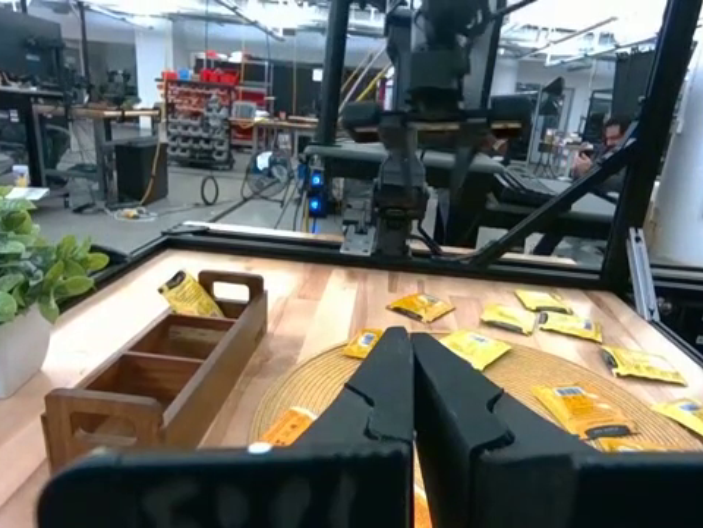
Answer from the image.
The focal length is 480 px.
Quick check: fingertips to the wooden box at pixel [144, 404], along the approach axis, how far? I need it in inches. The wooden box at pixel [144, 404]: 6.1 in.
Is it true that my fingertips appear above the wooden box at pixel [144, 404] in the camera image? Yes.
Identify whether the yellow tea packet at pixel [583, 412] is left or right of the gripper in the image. From what I can see, right.
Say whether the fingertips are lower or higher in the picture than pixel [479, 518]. In the picture, the fingertips appear higher than pixel [479, 518].
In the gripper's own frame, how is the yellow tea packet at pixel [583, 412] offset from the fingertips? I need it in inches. The gripper should go 7.5 in right, 8.9 in down and 10.9 in forward.
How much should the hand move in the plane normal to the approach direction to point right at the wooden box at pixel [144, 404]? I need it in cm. In the gripper's own frame, pointing the fingers straight at the wooden box at pixel [144, 404] calls for a shift of 15.4 cm left and 12.7 cm down.
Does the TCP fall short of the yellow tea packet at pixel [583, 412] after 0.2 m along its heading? Yes.
